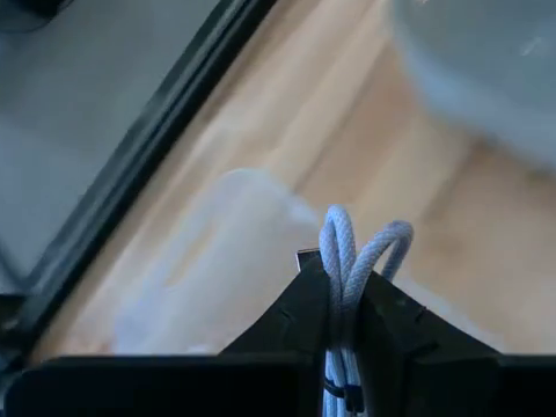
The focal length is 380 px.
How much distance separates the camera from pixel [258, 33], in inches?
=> 14.6 inches
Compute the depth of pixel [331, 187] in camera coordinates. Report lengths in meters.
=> 0.294 meters
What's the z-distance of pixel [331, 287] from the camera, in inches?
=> 3.6 inches
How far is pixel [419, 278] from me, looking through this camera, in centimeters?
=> 24.7 centimeters
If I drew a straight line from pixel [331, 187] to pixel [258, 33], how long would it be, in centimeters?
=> 18.4 centimeters
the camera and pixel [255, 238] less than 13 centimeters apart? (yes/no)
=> no
